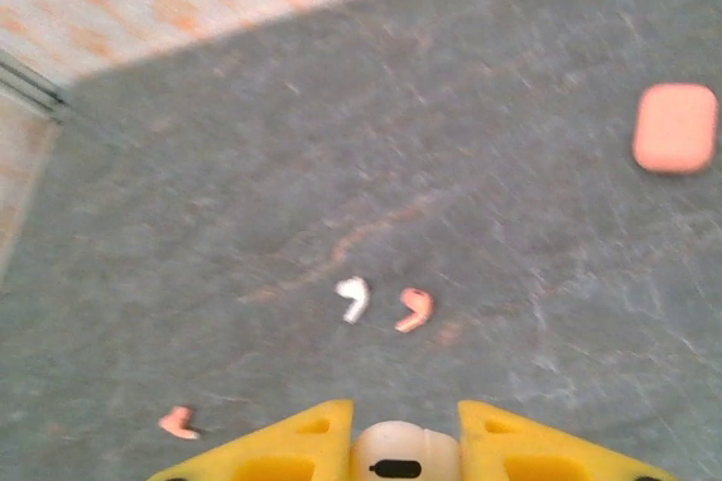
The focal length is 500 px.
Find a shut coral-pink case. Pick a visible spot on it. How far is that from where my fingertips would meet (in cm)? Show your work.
Where the fingertips would meet: pixel (410, 425), depth ≈ 9.3 cm
Shut coral-pink case: pixel (675, 128), depth ≈ 30.5 cm
Ahead = object depth − fingertip depth = 30.5 − 9.3 = 21.2 cm
Right of the fingertips ≈ 16.6 cm
Down from the fingertips ≈ -10.5 cm
Straight-line distance = √(ahead² + right² + down²) = √(21.2² + 16.6² + (-10.5)²) = 28.9 cm
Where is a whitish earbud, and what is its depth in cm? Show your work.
Position in the image: (352, 298)
Edges: (349, 279), (359, 316)
Span in pixels = √((359 − 349)² + (316 − 279)²) = 38 px
Real span ≈ 2.8 cm
Distance from the camera = focal length × real span ÷ span in pixels = 500 × 2.8 ÷ 38 = 36.8 cm
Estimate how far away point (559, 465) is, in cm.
7.0
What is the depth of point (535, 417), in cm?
29.4
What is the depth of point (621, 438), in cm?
27.3
